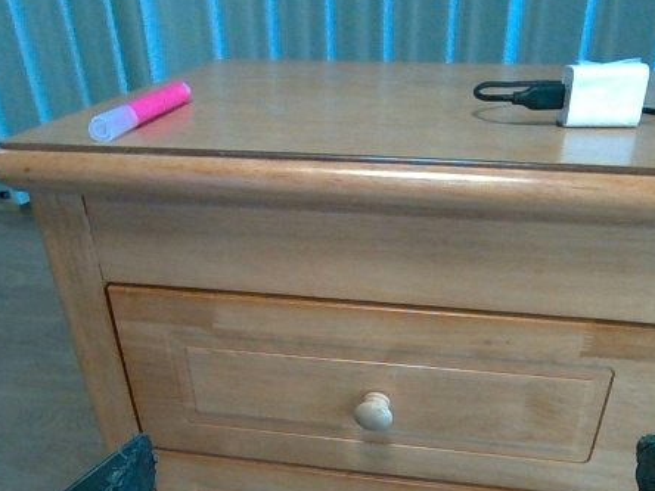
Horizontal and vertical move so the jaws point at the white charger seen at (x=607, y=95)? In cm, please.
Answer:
Shift 15.8 centimeters to the right and 0.9 centimeters up.
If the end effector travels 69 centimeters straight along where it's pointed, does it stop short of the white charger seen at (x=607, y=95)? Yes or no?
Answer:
No
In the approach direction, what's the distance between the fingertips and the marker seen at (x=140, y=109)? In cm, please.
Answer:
Roughly 32.0 centimeters ahead of the tips.
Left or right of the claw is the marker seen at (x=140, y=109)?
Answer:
For the marker seen at (x=140, y=109), it's left.
